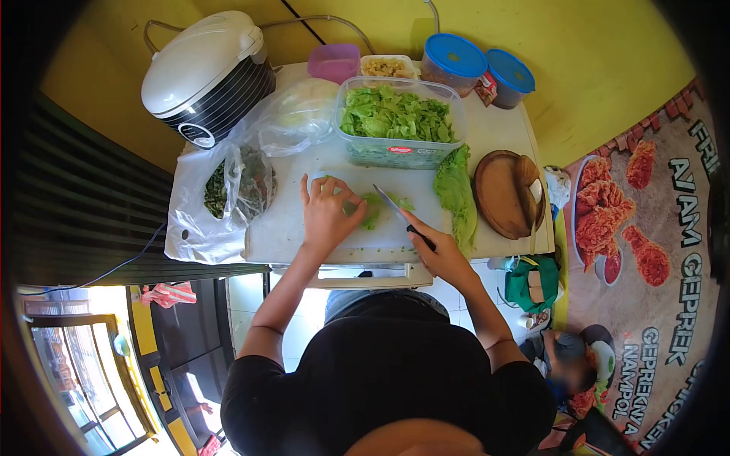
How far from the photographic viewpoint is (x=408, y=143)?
340mm

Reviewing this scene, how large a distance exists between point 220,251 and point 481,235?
1.749ft

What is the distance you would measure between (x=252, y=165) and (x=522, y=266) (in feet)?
4.618

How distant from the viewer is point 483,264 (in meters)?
1.364

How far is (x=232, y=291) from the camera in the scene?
1.290 metres

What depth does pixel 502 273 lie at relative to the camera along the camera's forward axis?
4.359 feet

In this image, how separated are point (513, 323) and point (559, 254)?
0.568 m

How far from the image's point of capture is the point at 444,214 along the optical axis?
0.440 meters

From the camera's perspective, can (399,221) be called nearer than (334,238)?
No

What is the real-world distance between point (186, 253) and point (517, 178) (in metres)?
0.746

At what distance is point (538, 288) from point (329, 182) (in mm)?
1362

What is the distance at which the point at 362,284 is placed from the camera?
1.528 feet

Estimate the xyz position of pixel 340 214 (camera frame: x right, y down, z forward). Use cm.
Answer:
(-4.5, -1.6, 36.1)

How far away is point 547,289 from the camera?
3.449 feet

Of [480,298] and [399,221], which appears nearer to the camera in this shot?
[480,298]

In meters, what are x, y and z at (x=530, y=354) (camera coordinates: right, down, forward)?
(1.008, 0.812, 1.036)

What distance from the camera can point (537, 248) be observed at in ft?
1.407

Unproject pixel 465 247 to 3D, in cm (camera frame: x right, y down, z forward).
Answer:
(18.5, 4.4, 42.8)

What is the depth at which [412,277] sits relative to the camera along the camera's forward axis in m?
0.443

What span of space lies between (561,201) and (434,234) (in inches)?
58.79
